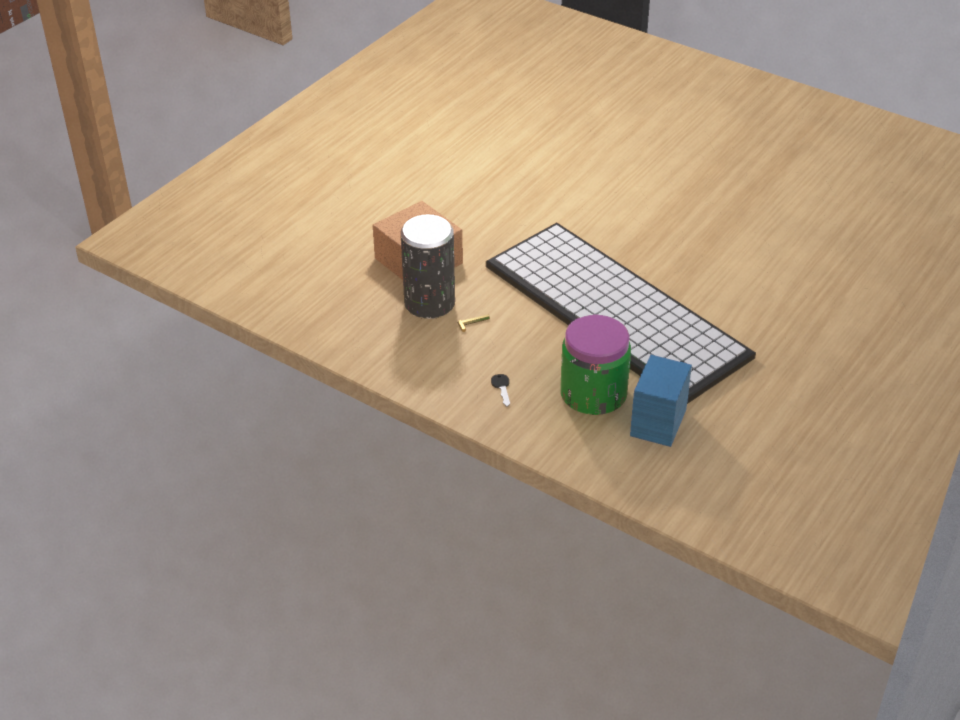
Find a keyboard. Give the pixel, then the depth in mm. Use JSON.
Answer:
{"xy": [623, 296], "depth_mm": 1845}

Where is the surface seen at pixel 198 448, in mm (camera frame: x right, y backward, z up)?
(-548, -2796, -172)

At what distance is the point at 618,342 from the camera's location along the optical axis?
1658mm

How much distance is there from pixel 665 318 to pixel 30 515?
141.2 cm

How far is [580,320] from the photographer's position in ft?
5.535

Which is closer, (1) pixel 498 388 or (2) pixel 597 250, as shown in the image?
(1) pixel 498 388

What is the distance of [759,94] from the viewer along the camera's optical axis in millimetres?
2234

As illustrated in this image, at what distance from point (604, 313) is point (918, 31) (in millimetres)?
2544

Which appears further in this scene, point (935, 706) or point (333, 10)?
point (333, 10)

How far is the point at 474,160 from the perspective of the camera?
2105 mm

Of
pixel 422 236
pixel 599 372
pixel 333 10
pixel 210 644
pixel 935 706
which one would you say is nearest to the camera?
pixel 599 372

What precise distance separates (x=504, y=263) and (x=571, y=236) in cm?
10.8

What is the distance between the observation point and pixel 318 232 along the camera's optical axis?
6.490ft

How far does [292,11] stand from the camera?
13.387ft

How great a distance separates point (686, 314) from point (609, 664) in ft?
2.698

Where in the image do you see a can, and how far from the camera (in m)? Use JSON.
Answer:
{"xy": [428, 266], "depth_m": 1.778}

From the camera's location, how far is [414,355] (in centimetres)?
178.9

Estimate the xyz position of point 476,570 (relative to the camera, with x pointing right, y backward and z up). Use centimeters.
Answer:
(-0.6, -256.6, -37.6)

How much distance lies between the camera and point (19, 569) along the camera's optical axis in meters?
2.574
